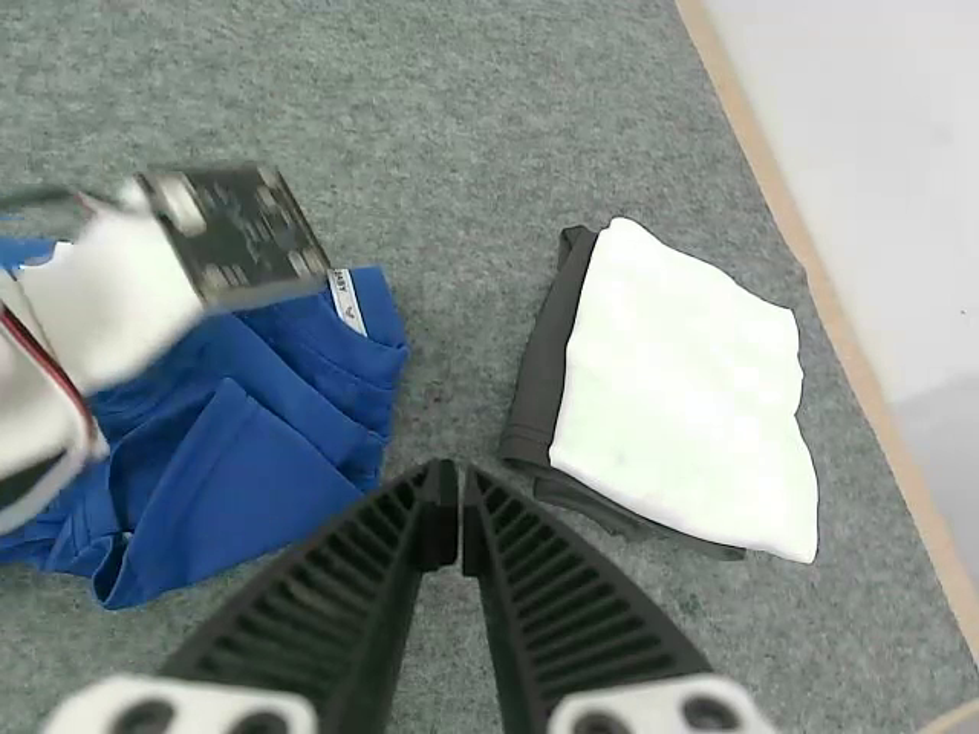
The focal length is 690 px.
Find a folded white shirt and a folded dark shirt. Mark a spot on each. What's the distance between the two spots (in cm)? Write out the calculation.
Folded white shirt: at (681, 389), depth ≈ 37.7 cm
Folded dark shirt: at (537, 367), depth ≈ 37.4 cm
Difference across the image ≈ 8.0 cm
Depth difference = 37.7 - 37.4 = 0.3 cm
Straight-line distance = √(difference across the image² + depth difference²) = √(8.0² + 0.3²) = 8.0 cm
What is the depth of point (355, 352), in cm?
32.0
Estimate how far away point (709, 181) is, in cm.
52.1
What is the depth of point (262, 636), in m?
0.086
